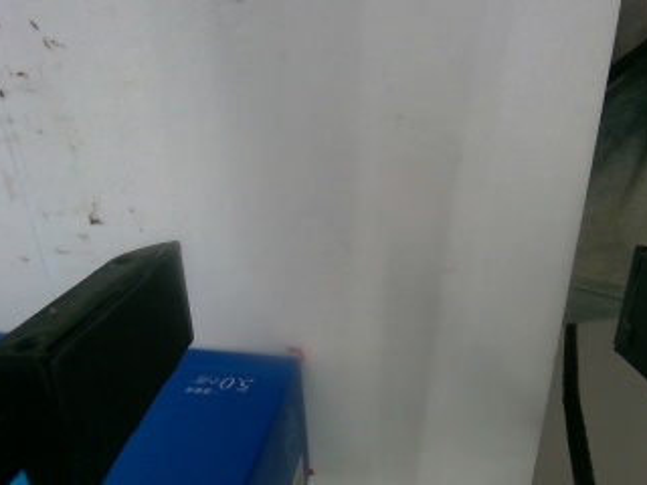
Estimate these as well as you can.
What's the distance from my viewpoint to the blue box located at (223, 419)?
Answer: approx. 214 millimeters
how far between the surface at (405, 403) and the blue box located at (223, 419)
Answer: approx. 105 millimeters
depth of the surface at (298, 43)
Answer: approx. 198 millimeters
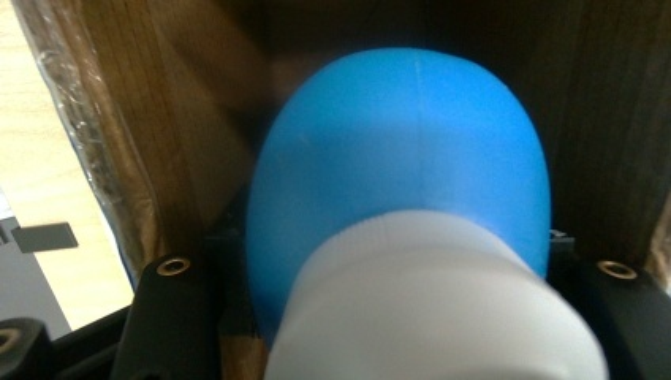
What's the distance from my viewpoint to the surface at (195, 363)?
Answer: approx. 62 millimeters
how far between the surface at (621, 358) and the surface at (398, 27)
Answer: approx. 190 millimeters
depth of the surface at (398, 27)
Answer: approx. 203 millimeters
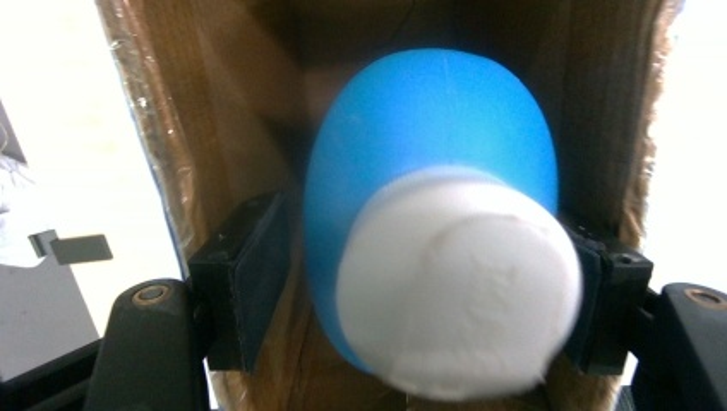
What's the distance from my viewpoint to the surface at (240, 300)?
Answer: approx. 69 millimeters
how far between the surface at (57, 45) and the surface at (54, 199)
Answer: approx. 112 millimeters
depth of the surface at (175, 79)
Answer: approx. 70 millimeters
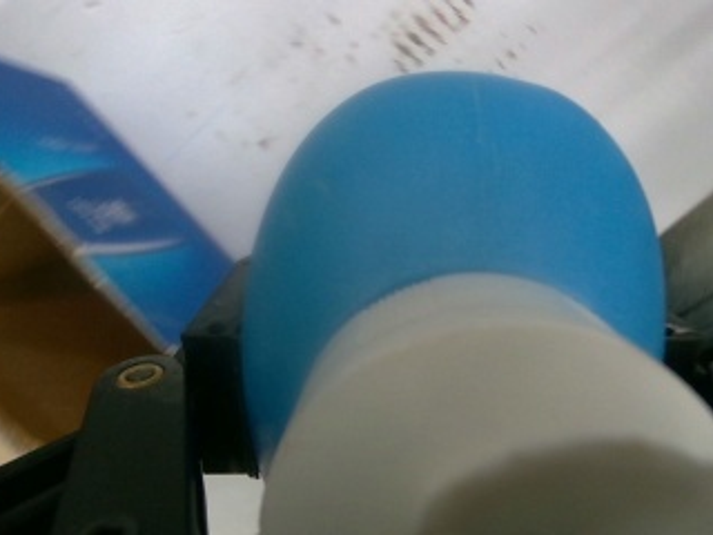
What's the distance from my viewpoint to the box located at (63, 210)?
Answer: approx. 234 millimeters
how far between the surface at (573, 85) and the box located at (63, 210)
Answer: approx. 344 millimeters
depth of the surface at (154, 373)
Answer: approx. 87 millimeters
